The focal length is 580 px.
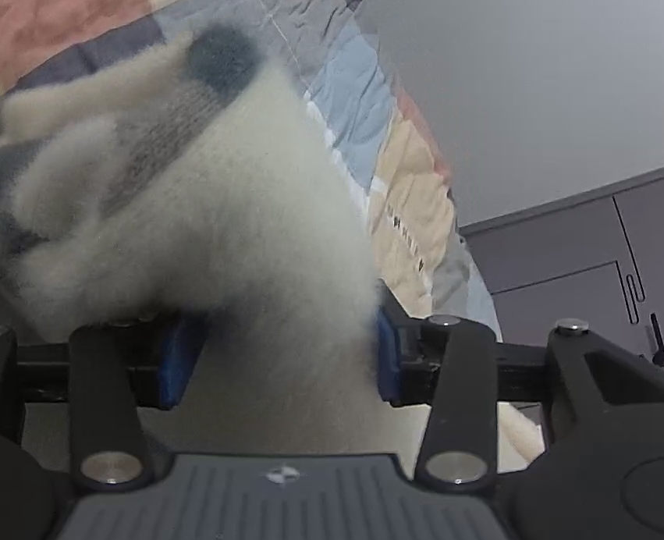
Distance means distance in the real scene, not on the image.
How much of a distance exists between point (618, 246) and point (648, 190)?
0.297 meters

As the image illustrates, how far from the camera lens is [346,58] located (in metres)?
0.745

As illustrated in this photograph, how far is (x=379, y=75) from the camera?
0.840 meters

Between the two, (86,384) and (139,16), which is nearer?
(86,384)

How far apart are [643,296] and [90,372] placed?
1788 mm

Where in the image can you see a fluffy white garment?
[225, 215]

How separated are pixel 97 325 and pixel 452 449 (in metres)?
0.065

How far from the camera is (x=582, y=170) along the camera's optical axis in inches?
76.93

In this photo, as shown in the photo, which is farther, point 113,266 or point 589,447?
point 113,266

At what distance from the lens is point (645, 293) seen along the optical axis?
5.202ft

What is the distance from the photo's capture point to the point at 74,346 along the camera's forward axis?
0.300ft

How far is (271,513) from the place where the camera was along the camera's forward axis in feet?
0.192

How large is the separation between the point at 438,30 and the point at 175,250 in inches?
71.81

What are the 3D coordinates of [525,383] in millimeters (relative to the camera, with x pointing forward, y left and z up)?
(103, -35, -22)

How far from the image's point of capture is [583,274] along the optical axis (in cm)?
176.5

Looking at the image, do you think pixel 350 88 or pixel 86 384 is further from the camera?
pixel 350 88

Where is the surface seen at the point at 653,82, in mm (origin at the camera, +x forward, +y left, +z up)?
(1680, -1097, 574)

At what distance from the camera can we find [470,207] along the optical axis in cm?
214.9
